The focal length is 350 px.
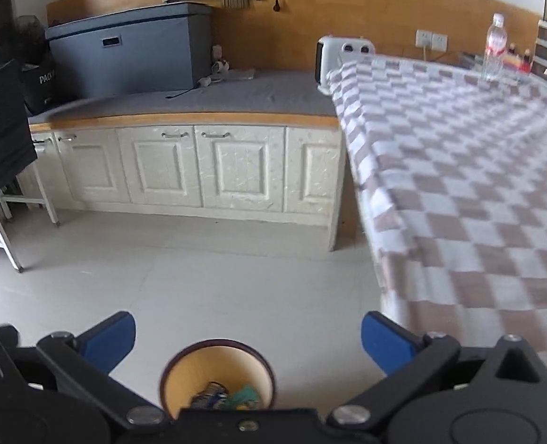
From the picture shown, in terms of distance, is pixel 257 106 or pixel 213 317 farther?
pixel 257 106

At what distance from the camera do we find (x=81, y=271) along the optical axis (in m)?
1.26

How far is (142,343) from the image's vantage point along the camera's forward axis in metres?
1.01

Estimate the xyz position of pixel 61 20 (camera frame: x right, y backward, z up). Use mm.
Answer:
(-1193, -1505, 1173)

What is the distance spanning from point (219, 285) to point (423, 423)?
1207mm

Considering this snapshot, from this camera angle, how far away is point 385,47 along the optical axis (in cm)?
151.7

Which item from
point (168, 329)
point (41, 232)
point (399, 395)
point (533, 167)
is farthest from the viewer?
point (41, 232)

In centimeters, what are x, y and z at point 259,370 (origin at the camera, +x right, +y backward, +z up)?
(-2.9, -72.1, -32.5)

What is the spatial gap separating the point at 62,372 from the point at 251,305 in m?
1.12

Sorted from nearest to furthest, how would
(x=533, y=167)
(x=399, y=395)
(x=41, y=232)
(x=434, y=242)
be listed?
(x=399, y=395)
(x=434, y=242)
(x=533, y=167)
(x=41, y=232)

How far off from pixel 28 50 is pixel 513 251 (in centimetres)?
185.6

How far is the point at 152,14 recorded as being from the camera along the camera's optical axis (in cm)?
119.0

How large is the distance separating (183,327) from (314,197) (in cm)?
71.8

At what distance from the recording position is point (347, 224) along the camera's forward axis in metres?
1.37

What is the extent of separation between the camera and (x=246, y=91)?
1.34 metres

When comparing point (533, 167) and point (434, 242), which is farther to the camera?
point (533, 167)

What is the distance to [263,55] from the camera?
5.276ft

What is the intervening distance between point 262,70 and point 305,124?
0.62m

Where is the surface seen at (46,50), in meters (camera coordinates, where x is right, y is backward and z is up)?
(-1.075, -1.285, 0.839)

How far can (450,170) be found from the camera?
0.39 meters

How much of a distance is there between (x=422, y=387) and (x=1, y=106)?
147.5cm

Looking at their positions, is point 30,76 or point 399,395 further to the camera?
point 30,76

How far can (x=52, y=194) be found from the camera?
1.54 meters
